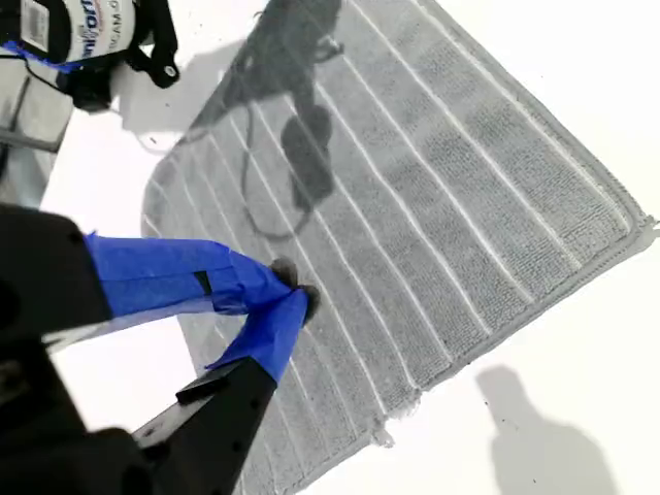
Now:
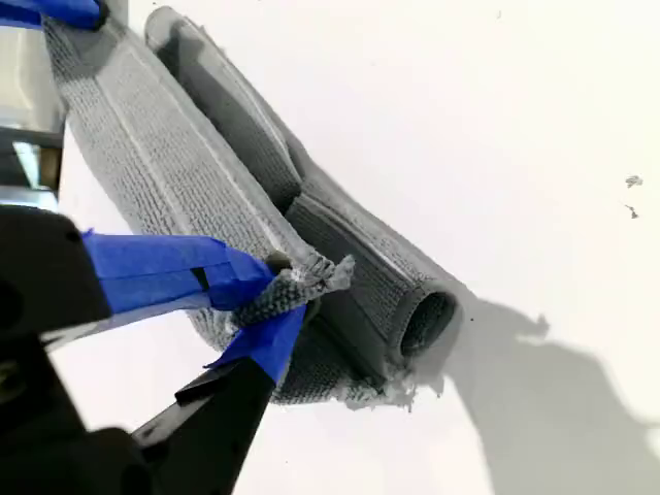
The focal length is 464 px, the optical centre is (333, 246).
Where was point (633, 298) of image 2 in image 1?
[474, 424]
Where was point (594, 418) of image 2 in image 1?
out of view
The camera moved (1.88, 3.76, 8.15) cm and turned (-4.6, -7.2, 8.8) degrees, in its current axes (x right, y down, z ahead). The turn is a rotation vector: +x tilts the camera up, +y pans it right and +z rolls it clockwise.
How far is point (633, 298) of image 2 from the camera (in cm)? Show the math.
Match in image 1: (474, 424)
Lens distortion: small
Without the rotation = (474, 424) rotated by (4.6, 7.2, -8.8) degrees = (560, 362)
Parallax in x = 560 - 633 = -73 px
Pixels from centre = 560 - 333 = 227 px
Depth = (focal length * move right - pixels from centre * move ahead) / parallax = (464 * 1.88 - 227 * 8.15) / (-73) = (872.32 - 1850.05) / (-73) = -977.73 / (-73) = 13.4 cm
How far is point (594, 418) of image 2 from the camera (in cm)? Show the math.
Match in image 1: out of view, so can't triangulate
Depth: about 14.1 cm
